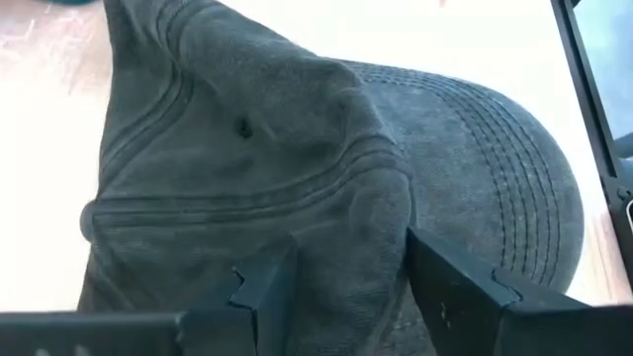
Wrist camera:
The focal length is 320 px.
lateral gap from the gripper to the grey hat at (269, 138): left: 2.8 centimetres
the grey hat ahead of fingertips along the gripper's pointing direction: 1.5 centimetres
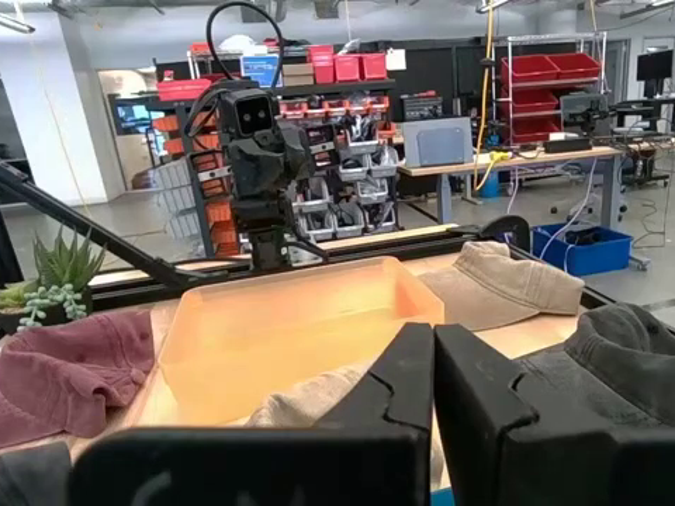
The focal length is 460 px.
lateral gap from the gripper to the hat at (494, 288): right: 11.5 centimetres
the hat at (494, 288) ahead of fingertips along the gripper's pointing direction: 39.4 centimetres
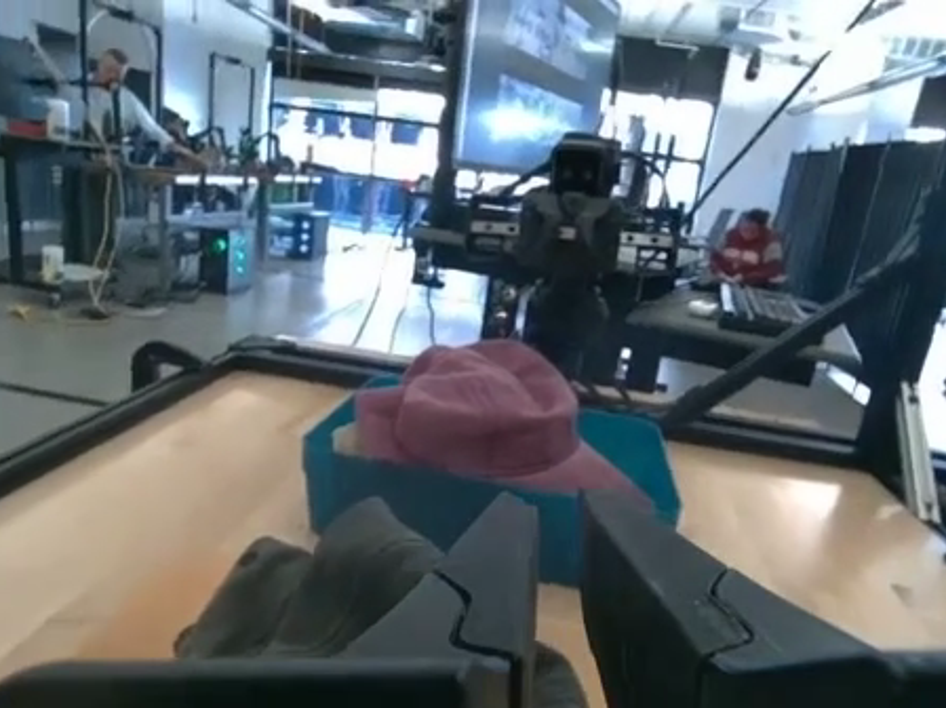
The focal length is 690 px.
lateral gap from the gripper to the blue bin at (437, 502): left: 4.4 centimetres
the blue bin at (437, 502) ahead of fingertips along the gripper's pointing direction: 29.0 centimetres
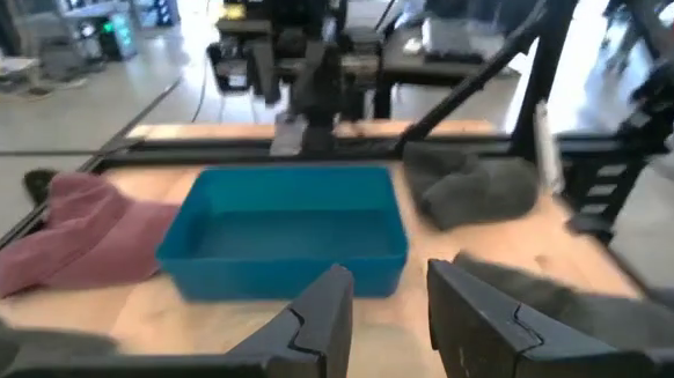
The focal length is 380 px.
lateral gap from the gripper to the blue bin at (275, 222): left: 11.5 centimetres
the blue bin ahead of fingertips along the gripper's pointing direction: 37.1 centimetres
